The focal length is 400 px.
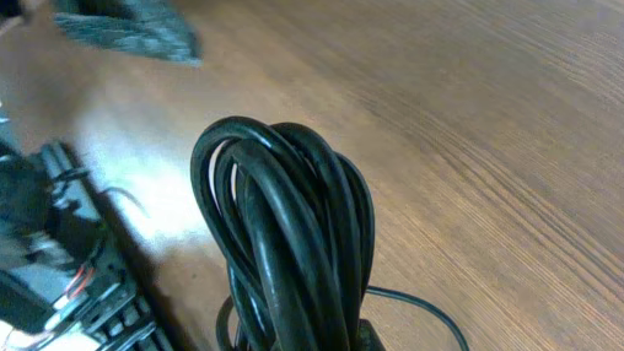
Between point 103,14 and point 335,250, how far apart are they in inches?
6.43

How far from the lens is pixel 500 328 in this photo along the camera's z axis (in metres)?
0.33

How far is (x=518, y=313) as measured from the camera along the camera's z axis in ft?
1.08

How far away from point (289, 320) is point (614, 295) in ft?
1.19

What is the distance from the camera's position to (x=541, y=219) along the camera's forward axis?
1.178 ft

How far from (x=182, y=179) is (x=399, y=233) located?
278mm

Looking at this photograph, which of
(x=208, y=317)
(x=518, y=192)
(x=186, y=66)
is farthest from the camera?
(x=186, y=66)

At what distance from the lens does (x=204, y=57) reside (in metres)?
0.60

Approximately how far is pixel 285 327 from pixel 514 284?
13.16 inches

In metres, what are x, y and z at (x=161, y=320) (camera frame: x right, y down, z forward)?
(-0.159, 0.155, 0.427)

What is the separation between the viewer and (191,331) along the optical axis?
412 millimetres

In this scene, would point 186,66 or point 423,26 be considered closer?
point 423,26

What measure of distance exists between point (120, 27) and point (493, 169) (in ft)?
1.14

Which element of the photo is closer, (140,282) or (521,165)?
(521,165)

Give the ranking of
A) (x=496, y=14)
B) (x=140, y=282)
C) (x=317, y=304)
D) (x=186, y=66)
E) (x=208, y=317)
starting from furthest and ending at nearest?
1. (x=186, y=66)
2. (x=496, y=14)
3. (x=140, y=282)
4. (x=208, y=317)
5. (x=317, y=304)

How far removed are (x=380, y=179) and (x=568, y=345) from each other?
22.7cm

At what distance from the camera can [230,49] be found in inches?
23.18

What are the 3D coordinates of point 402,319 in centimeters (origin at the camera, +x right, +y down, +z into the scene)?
(8.3, 13.3, 35.7)

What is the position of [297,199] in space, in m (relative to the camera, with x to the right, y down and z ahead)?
(-0.003, 0.005, 0.082)

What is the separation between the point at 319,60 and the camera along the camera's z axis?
0.53 metres

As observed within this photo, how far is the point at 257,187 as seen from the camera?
0.09 meters

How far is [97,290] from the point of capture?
0.43m

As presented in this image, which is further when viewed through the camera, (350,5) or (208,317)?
(350,5)
